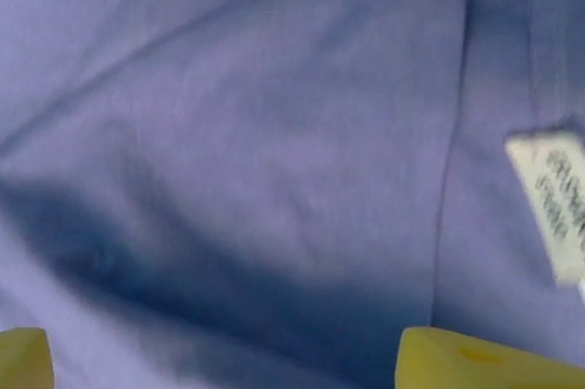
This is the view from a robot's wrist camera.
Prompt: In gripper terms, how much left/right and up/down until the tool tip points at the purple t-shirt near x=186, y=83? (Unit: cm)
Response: 1.1 cm left, then 1.3 cm up

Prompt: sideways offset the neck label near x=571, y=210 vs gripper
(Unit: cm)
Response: 8.7 cm right

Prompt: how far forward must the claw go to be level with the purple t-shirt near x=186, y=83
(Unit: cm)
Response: 9.5 cm

